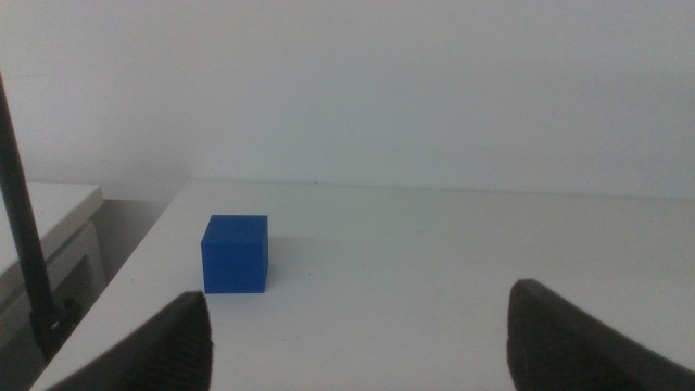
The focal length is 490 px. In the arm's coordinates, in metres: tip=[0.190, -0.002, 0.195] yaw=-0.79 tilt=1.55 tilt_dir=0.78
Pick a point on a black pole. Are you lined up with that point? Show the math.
Black pole: at (24, 232)
Going straight down, the gripper lands: below the image
Gap right in the image ≈ -0.287 m
Gap up in the image ≈ 0.298 m
Image right, in the arm's axes = (cos(yaw), sin(yaw)) = (cos(-0.79), sin(-0.79)) = (0.704, -0.710)
Image up, in the arm's axes = (-sin(yaw), cos(yaw)) = (0.710, 0.704)
Move = gap right × image right + gap up × image up = -0.287 × (0.704, -0.710) + 0.298 × (0.710, 0.704) = (0.010, 0.414) m
New position = tip + move = (0.190, -0.002) + (0.010, 0.414) = (0.200, 0.412) m
Distance to move = √(0.010² + 0.414²) = 0.414 m
Lined up (within 0.02 m)? 0.414 ≥ 0.02, so no
